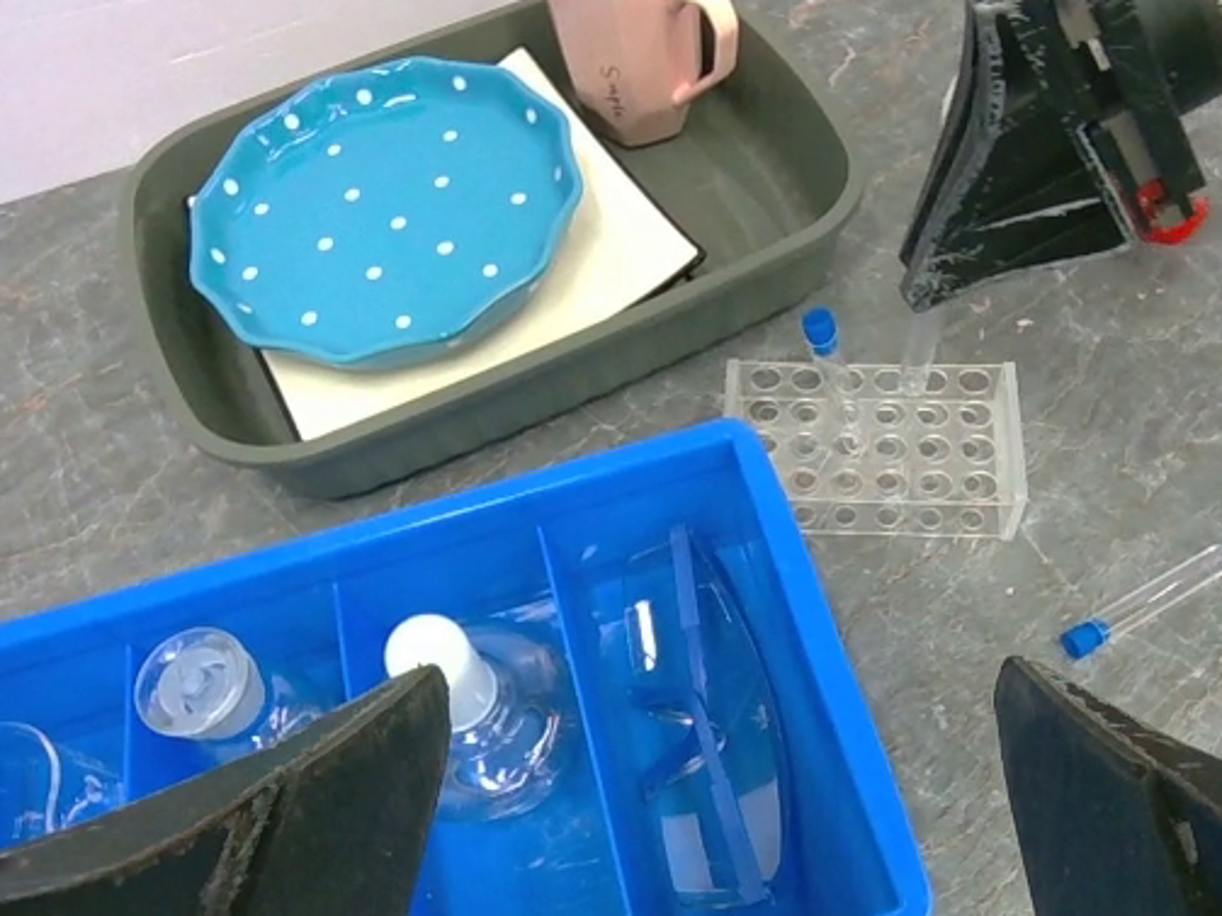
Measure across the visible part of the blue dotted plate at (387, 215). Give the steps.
Real span ~ 19.5 cm
Edge pixels: (189, 261), (578, 171)
Span in the image = sqrt((578 - 189)**2 + (261 - 171)**2) = 399 px
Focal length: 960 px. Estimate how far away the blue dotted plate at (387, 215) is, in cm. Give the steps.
Distance = focal length * real span / span in the image = 960 * 19.5 / 399 = 46.9 cm
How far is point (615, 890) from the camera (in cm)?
36.7
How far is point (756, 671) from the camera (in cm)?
39.2
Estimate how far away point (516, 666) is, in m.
0.35
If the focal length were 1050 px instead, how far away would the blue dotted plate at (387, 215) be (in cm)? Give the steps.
Distance = focal length * real span / span in the image = 1050 * 19.5 / 399 = 51.3 cm
